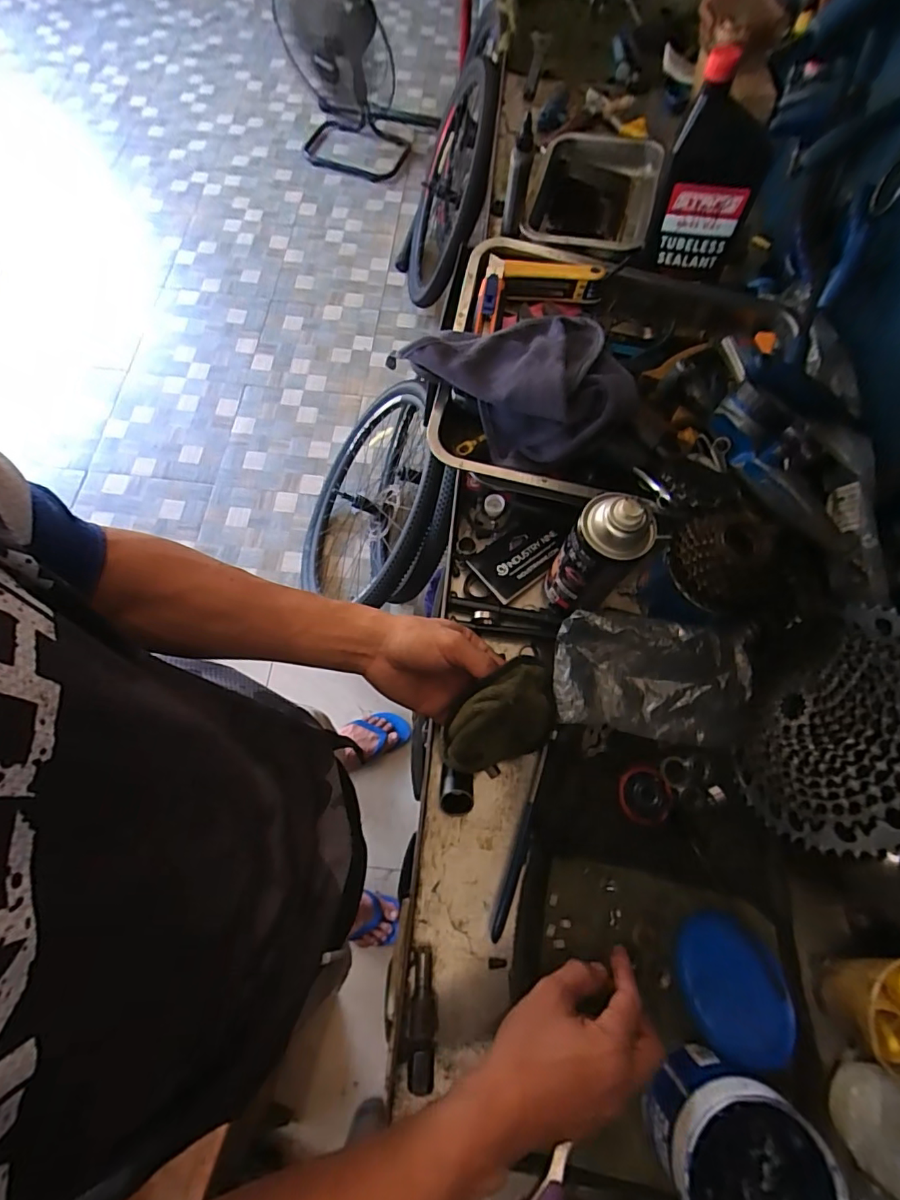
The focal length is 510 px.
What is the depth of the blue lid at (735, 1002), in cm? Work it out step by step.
Edges: (704, 912), (766, 1074)
Actual size ≈ 14.3 cm
Size in pixels = √((766 − 704)² + (1074 − 912)²) = 173 px
Distance from the camera = focal length × actual size ÷ size in pixels = 510 × 14.3 ÷ 173 = 42.2 cm
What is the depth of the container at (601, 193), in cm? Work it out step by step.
Edges: (530, 179), (653, 202)
Actual size ≈ 19.1 cm
Size in pixels = √((653 − 530)² + (202 − 179)²) = 125 px
Distance from the camera = focal length × actual size ÷ size in pixels = 510 × 19.1 ÷ 125 = 77.9 cm
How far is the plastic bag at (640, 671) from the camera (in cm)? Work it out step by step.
Edges: (553, 661), (750, 697)
Actual size ≈ 19.4 cm
Size in pixels = √((750 − 553)² + (697 − 661)²) = 200 px
Distance from the camera = focal length × actual size ÷ size in pixels = 510 × 19.4 ÷ 200 = 49.5 cm
